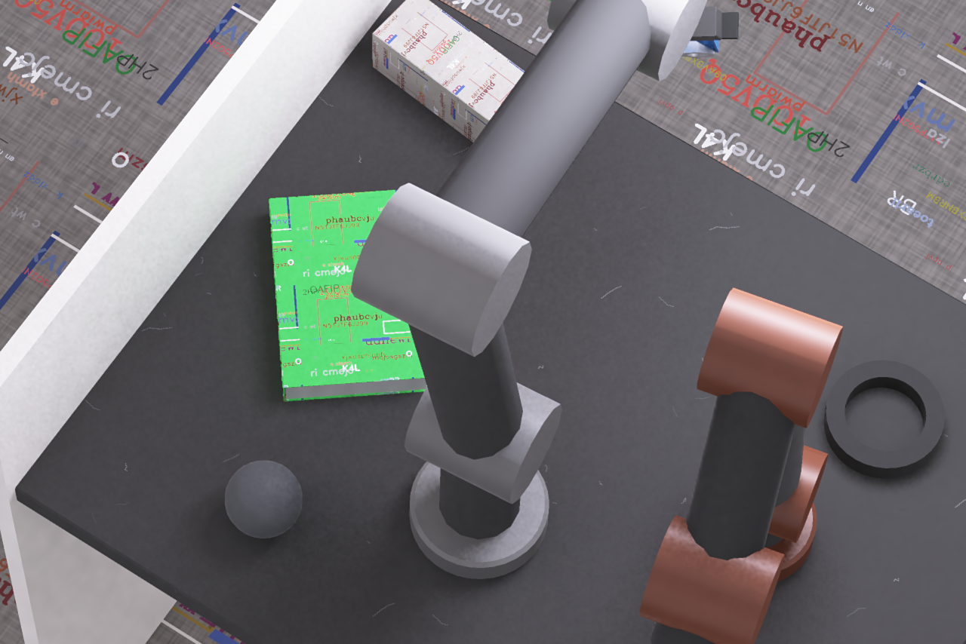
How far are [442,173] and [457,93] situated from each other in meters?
0.09

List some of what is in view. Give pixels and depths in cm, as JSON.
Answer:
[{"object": "box", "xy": [443, 65], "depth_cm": 393.1}, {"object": "ball", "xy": [263, 499], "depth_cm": 373.0}]

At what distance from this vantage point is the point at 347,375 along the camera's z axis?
382.7 centimetres

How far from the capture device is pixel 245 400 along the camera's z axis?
384.8 centimetres

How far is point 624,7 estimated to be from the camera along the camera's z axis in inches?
134.09

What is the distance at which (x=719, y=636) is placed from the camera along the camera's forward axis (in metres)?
3.24

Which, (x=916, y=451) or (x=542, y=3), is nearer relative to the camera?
(x=916, y=451)

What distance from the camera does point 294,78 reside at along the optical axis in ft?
12.79

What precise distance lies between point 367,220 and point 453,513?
0.33m

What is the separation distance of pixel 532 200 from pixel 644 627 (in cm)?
66.3

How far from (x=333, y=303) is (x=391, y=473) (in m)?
0.17

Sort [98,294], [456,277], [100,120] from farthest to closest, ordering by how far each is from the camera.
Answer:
[100,120]
[98,294]
[456,277]

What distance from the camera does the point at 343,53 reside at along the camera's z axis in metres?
3.99

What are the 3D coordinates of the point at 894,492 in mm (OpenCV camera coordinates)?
(382, 158, 3821)

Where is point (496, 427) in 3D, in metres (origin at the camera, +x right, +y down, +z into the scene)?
(0.011, 0.089, 3.497)

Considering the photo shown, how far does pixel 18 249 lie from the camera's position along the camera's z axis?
469.8cm

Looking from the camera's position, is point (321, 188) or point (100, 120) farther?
point (100, 120)

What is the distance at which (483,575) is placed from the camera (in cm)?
376.3
